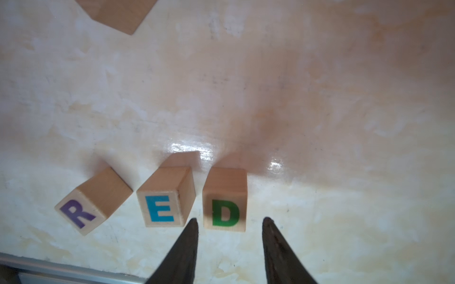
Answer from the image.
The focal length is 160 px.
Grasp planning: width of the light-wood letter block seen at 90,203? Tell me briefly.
0.028 m wide.
